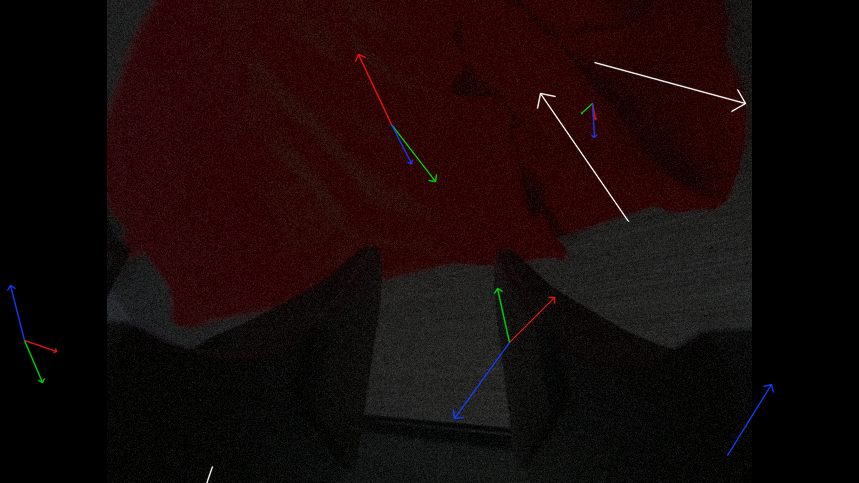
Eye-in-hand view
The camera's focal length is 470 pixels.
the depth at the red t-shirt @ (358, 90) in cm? 24 centimeters
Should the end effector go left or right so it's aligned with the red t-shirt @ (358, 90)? left
